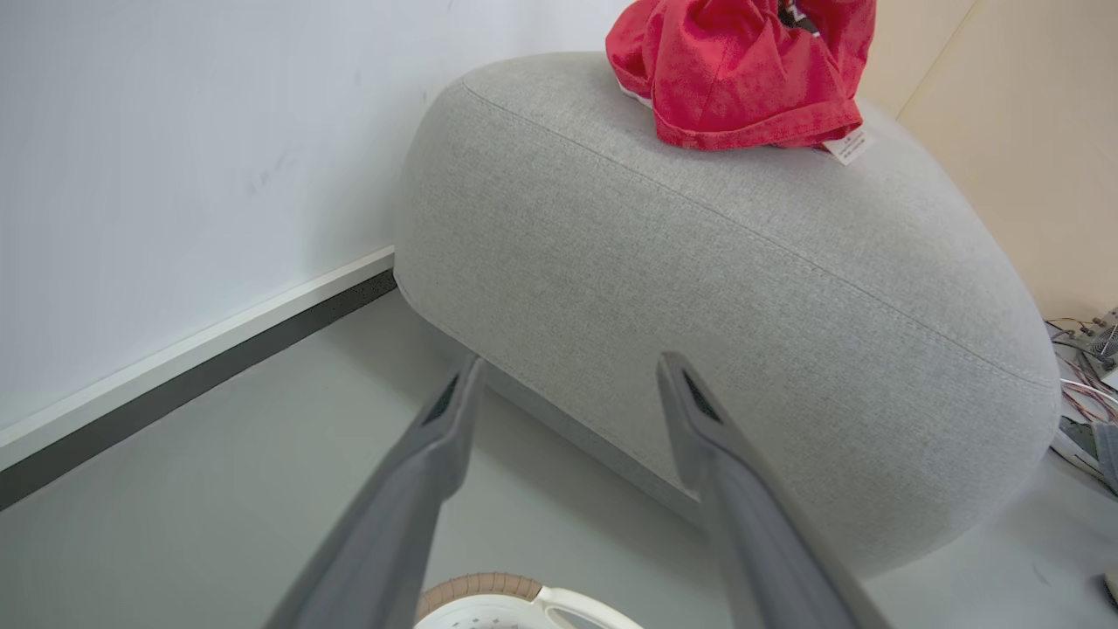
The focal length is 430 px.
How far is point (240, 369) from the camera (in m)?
0.451
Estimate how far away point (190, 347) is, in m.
0.386
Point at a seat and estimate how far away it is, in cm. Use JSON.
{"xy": [742, 287], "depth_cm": 28.1}
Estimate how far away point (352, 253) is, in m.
0.520
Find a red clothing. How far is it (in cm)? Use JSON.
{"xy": [734, 78], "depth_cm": 27.6}
